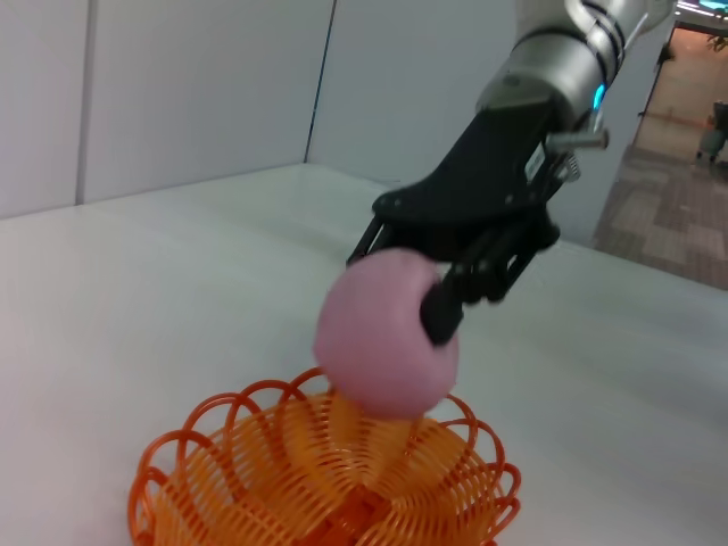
Looking at the surface at (141,57) and the surface at (44,35), what sits nearer the lens is the surface at (44,35).
Looking at the surface at (130,364) and the surface at (670,100), what sits nearer the lens is the surface at (130,364).
Looking at the surface at (305,316) and the surface at (272,180), what sits nearer the lens is the surface at (305,316).
From where the picture was taken, the surface at (223,108) is about 758 mm away.
The segment joining the surface at (130,364) and the surface at (44,35) has a length of 282 mm.
Measured point to point, the surface at (272,180) and the surface at (670,100) are 3164 mm apart.
Taking depth into account, the surface at (223,108) and the surface at (305,316) are 344 mm apart.
